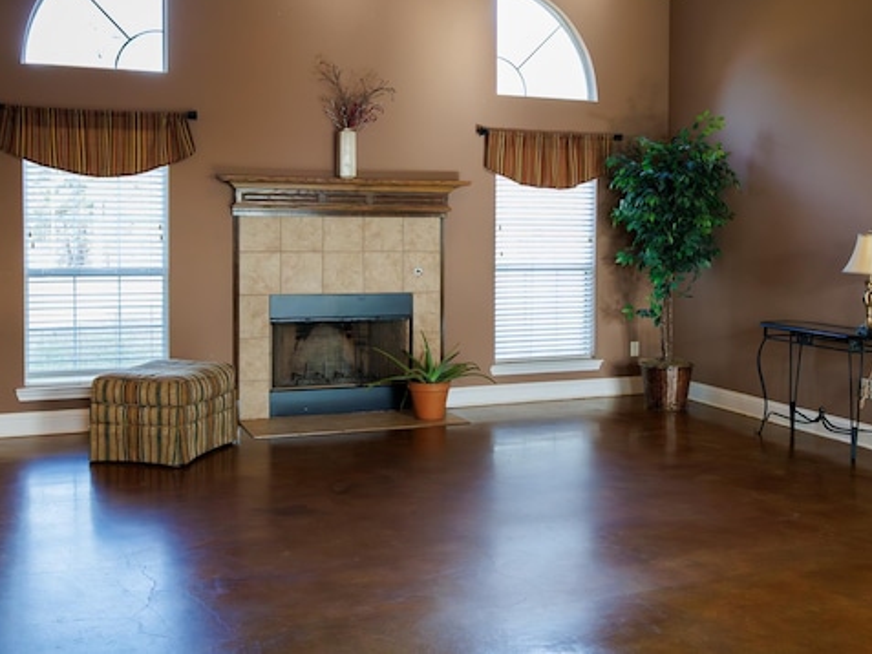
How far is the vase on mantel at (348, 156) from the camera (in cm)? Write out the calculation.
Endpoints: (347, 127), (347, 179)
Physical span ≈ 34.6 cm
Apparent span = 179 − 127 = 52 px
Focal length ≈ 970 px
Depth = focal length × physical span / apparent span = 970 × 34.6 / 52 = 645.4 cm
